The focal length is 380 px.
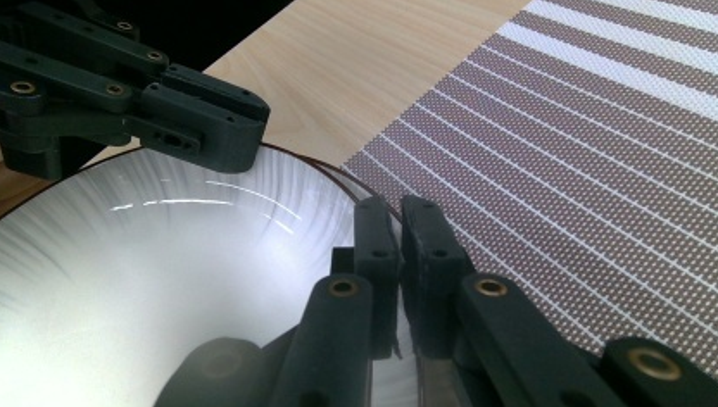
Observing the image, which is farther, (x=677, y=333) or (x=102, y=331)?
(x=102, y=331)

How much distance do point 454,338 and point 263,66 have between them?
23.1cm

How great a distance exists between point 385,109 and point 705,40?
0.147 metres

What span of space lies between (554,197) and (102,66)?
184 mm

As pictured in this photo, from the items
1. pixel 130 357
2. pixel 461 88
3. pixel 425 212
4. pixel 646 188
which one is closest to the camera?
pixel 425 212

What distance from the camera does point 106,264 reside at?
0.169m

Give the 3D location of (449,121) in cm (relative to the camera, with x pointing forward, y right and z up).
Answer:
(18.6, 4.5, 4.1)

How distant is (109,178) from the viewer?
0.161 meters

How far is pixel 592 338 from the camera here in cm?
12.4

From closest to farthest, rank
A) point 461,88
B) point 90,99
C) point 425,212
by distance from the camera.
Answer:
point 425,212
point 90,99
point 461,88

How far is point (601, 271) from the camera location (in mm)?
133

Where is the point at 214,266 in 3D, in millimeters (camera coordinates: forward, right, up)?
(174, -67, -29)

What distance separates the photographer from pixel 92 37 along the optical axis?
13.5 centimetres

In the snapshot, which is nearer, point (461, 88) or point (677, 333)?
point (677, 333)

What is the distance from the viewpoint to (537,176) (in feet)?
0.519

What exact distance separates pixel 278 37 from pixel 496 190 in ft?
0.637

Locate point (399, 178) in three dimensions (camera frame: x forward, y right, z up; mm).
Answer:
(178, 19, 12)

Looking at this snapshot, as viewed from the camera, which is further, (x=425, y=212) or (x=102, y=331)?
(x=102, y=331)

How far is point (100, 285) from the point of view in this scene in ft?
0.554

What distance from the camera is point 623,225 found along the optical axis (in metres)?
0.139

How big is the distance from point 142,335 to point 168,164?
0.078 m

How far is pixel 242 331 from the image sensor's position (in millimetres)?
164

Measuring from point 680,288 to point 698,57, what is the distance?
11.0 cm
